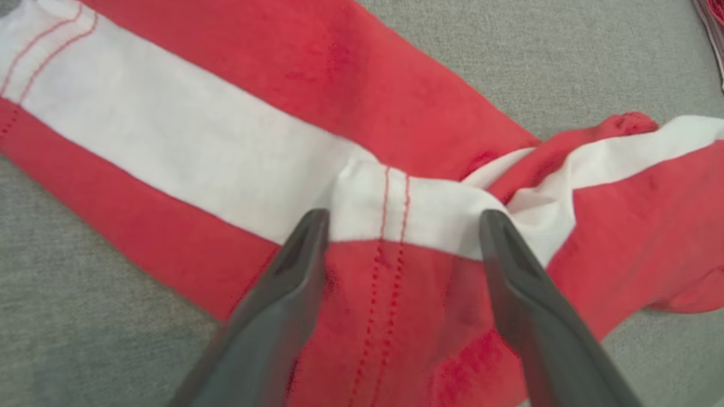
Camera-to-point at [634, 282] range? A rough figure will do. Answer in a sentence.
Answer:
From the viewpoint of this photo, the point at [634, 282] is 15 centimetres away.
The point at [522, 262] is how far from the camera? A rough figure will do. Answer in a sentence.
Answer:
The z-distance from the camera to the point at [522, 262] is 8 centimetres.
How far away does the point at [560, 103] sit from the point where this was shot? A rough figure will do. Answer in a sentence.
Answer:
The point at [560, 103] appears at a camera distance of 21 centimetres.
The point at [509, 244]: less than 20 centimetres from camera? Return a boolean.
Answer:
True
